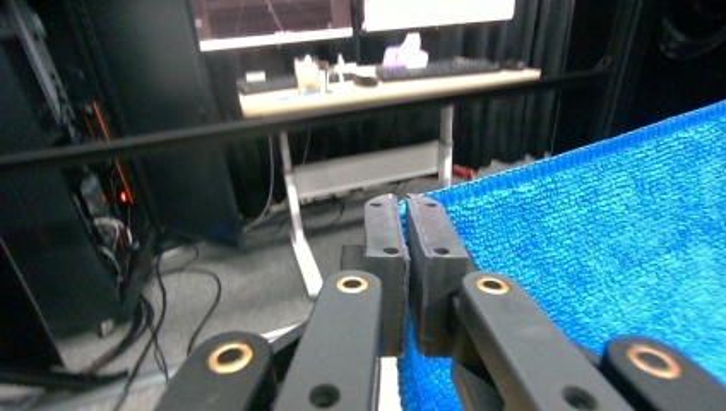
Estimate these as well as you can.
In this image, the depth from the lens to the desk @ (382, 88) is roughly 1.18 metres.
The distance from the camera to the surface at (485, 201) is 0.14 metres.
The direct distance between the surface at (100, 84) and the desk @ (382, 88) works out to 1.15 metres.
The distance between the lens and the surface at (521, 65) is 1.27 metres.
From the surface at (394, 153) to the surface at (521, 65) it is 0.64 metres.
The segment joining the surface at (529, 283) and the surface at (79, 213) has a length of 1.34 metres.
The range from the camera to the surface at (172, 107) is 1.34 metres.
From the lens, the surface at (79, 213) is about 1.11 metres away.
